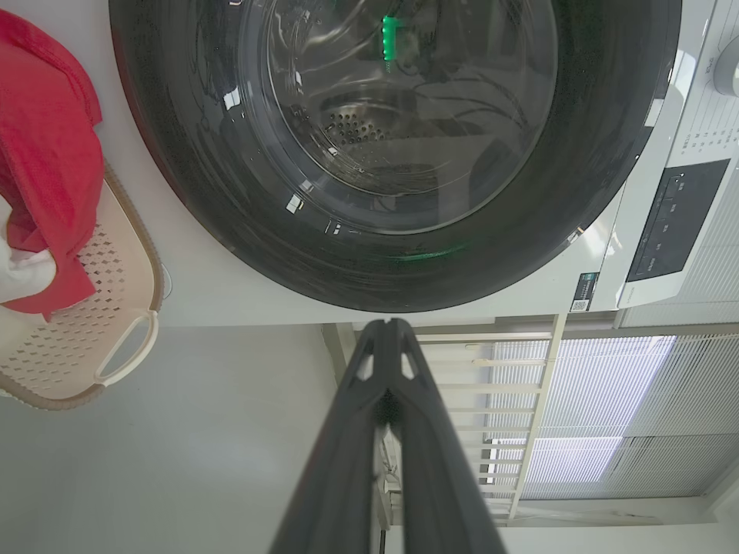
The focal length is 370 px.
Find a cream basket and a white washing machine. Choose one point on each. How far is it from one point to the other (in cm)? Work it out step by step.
Cream basket: at (45, 368), depth ≈ 39.7 cm
White washing machine: at (443, 160), depth ≈ 42.4 cm
Offset across the image ≈ 50.1 cm
Depth offset = 42.4 - 39.7 = 2.7 cm
Total distance = √(offset across the image² + depth offset²) = √(50.1² + 2.7²) = 50.2 cm
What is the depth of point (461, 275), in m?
0.437
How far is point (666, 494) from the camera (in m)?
2.443
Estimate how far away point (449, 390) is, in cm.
197.5
